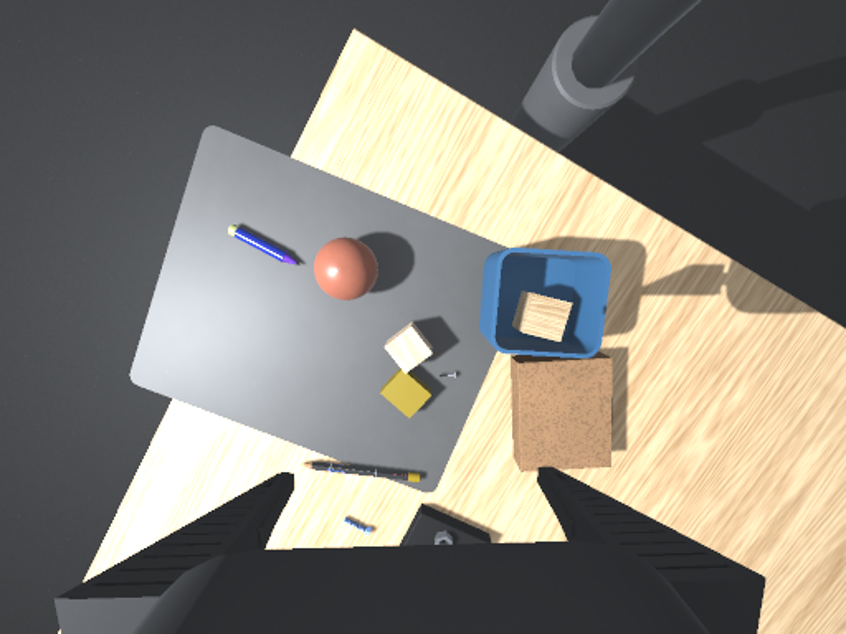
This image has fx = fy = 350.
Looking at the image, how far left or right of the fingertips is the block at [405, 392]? About 1.1 cm to the left.
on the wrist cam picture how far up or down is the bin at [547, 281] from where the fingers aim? That's 6.0 cm up, gripper frame.
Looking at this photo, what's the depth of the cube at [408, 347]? The camera is 38.3 cm from the cube at [408, 347].
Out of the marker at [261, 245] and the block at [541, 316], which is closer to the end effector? The block sits closer.
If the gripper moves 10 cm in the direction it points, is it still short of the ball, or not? yes
